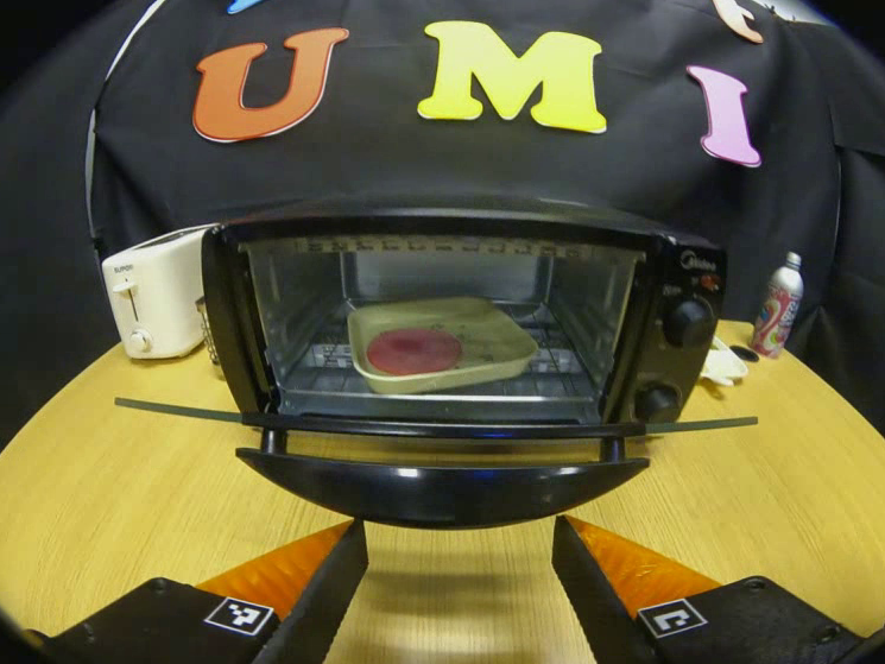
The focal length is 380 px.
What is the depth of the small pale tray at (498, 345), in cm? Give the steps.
Real size ≈ 13.7 cm
Edge pixels: (352, 353), (528, 335)
Apparent size = sqrt((528 - 352)^2 + (353 - 335)^2) = 177 px
Depth = focal length * real size / apparent size = 380 * 13.7 / 177 = 29.4 cm
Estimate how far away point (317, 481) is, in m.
0.11
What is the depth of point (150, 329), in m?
0.32
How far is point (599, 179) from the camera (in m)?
0.52
